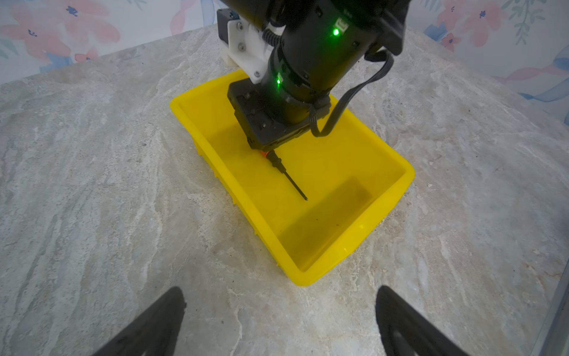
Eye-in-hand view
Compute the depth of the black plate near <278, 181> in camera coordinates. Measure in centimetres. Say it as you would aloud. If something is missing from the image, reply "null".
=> null
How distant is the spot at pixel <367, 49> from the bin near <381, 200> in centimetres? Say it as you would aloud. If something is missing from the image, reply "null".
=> Thirteen centimetres.
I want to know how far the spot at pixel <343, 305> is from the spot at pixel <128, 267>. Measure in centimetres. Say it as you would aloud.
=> Twenty-four centimetres.
